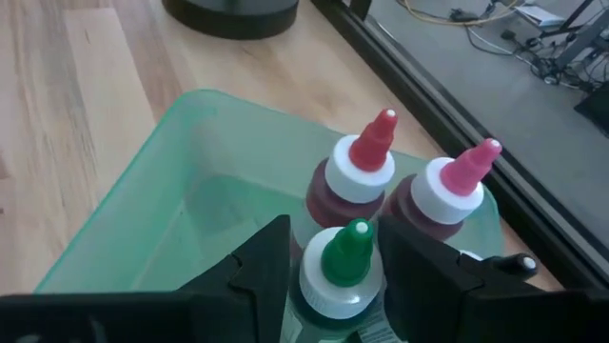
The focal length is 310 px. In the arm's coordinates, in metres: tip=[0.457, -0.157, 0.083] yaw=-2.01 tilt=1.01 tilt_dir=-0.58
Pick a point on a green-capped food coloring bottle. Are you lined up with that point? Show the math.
Green-capped food coloring bottle: at (343, 262)
Where the gripper would land if lowered straight down: (335, 225)
Gap right in the picture ~ 0.000 m
Gap up in the picture ~ -0.016 m
Picture right, in the arm's axes = (cos(yaw), sin(yaw)) = (cos(-2.01), sin(-2.01)) = (-0.425, -0.905)
Picture up, in the arm's axes = (-sin(yaw), cos(yaw)) = (0.905, -0.425)
Move = gap right * picture right + gap up * picture up = 0.000 * (-0.425, -0.905) + (-0.016) * (0.905, -0.425) = (-0.014, 0.007) m
Goal = tip + move = (0.457, -0.157) + (-0.014, 0.007) = (0.443, -0.150) m
Distance to move = sqrt((-0.014)**2 + 0.007**2) = 0.016 m
Lined up (within 0.02 m)? 0.016 < 0.02, so yes
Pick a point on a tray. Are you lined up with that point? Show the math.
Tray: at (181, 191)
Where the gripper would land if lowered straight down: (335, 225)
Gap right in the picture ~ -0.073 m
Gap up in the picture ~ 0.059 m
Picture right, in the arm's axes = (cos(yaw), sin(yaw)) = (cos(-2.01), sin(-2.01)) = (-0.425, -0.905)
Picture up, in the arm's axes = (-sin(yaw), cos(yaw)) = (0.905, -0.425)
Move = gap right * picture right + gap up * picture up = -0.073 * (-0.425, -0.905) + 0.059 * (0.905, -0.425) = (0.084, 0.041) m
Goal = tip + move = (0.457, -0.157) + (0.084, 0.041) = (0.541, -0.116) m
Distance to move = sqrt(0.084**2 + 0.041**2) = 0.093 m
Lined up (within 0.02 m)? 0.093 >= 0.02, so no
